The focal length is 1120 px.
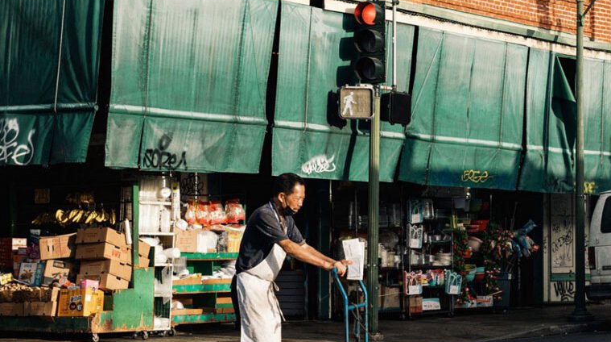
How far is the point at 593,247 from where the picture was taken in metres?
18.0

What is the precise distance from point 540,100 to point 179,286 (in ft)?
28.7

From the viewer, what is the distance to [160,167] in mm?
15050

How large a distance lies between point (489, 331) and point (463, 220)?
3795mm

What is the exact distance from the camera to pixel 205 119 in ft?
51.1

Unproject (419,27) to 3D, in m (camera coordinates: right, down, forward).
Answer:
(1.92, -2.40, 18.79)

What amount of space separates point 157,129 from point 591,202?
13.1m

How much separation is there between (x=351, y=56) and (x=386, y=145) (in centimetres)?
164

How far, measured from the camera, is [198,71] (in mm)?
15514

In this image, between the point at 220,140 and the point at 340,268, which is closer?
the point at 340,268

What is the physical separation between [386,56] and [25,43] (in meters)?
6.00

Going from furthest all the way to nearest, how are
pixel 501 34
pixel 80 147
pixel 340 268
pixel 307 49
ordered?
pixel 501 34 > pixel 307 49 > pixel 80 147 > pixel 340 268

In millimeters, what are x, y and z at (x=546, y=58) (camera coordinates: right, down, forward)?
(4654, -2171, 21658)

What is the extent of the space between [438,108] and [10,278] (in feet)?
25.7

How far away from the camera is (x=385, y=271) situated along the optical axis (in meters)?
19.9

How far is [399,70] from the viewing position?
60.6 ft

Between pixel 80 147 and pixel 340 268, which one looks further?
pixel 80 147

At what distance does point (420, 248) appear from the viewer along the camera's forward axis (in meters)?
20.3

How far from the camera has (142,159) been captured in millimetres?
14843

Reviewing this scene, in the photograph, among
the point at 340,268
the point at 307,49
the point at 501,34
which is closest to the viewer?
the point at 340,268

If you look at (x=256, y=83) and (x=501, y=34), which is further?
(x=501, y=34)

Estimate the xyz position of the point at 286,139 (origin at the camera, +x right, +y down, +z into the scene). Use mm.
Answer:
(-277, -463, 16671)

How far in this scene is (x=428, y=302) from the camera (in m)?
20.2
